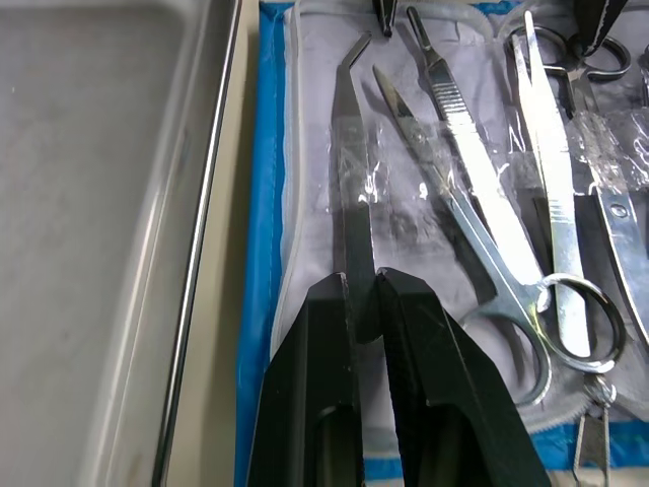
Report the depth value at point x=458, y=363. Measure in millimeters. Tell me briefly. Looking through the camera, point x=458, y=363 is about 65 millimeters away.
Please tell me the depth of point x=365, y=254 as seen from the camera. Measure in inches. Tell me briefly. In camera coordinates, point x=365, y=254 has a depth of 4.3 inches.
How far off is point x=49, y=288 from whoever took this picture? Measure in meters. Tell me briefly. In camera coordinates, point x=49, y=288 has a depth of 0.133 meters.
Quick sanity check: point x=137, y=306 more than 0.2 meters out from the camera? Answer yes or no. no
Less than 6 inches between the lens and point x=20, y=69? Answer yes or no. no
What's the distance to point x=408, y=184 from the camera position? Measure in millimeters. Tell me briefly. Point x=408, y=184 is at a depth of 129 millimeters.
